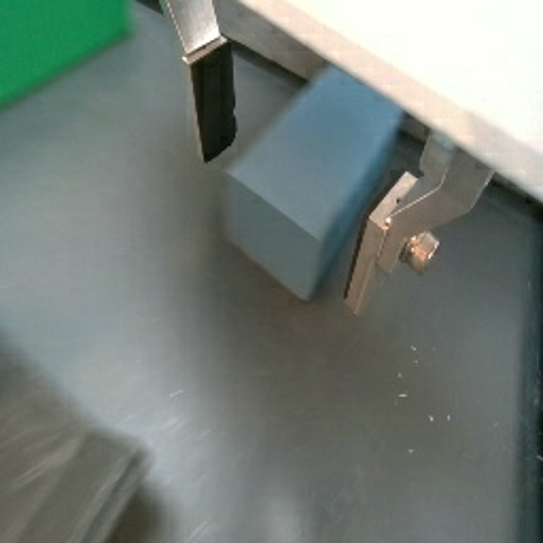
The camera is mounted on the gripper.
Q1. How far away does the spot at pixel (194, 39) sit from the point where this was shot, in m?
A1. 0.127

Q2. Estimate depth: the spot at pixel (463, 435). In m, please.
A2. 0.134

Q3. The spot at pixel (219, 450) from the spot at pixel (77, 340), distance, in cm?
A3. 6.8

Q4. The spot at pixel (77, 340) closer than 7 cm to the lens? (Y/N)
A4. N

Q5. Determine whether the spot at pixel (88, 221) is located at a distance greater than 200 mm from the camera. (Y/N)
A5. N

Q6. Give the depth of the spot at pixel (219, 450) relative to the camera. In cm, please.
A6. 12.1

